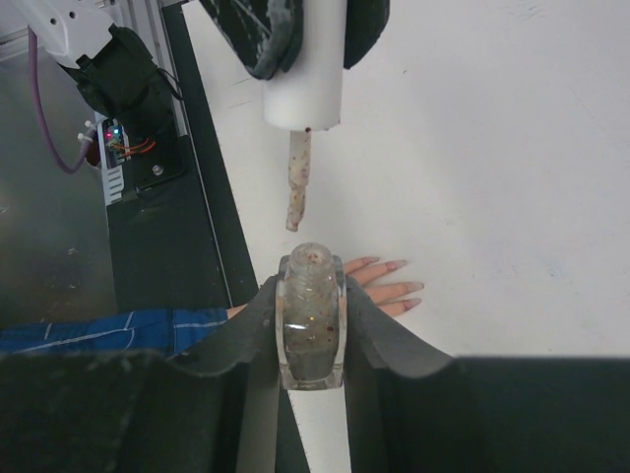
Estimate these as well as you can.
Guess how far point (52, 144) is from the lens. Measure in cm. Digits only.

55.3

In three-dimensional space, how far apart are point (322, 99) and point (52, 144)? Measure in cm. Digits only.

62.5

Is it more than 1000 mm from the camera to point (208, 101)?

no

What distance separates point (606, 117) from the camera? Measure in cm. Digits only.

45.8

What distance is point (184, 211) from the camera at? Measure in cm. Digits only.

47.8

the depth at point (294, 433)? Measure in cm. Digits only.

37.5

